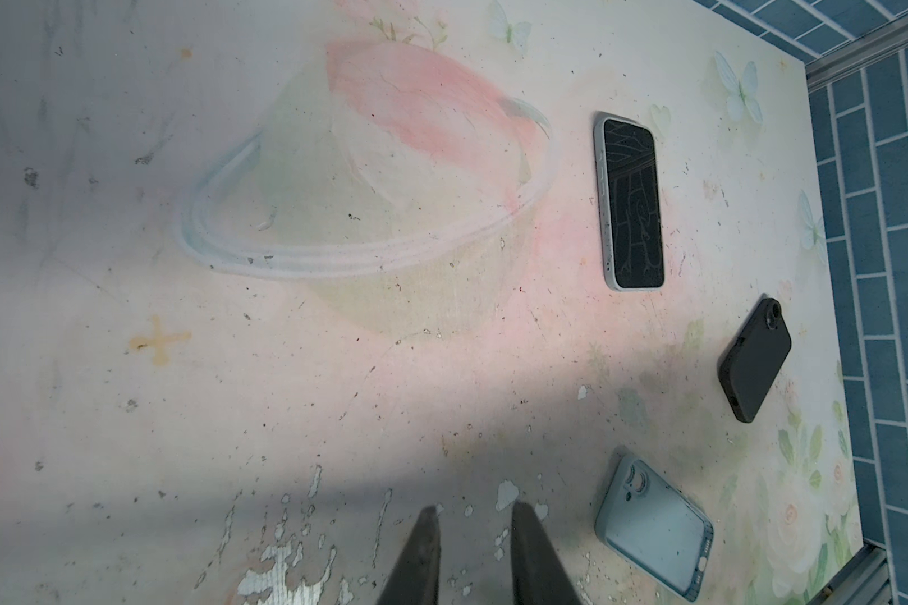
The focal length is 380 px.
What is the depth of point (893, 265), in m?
0.582
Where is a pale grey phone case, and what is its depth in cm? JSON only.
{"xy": [654, 527], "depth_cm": 34.9}
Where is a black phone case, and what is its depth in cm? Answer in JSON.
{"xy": [755, 357], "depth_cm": 44.2}
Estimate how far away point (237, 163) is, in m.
0.211
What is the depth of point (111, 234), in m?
0.183
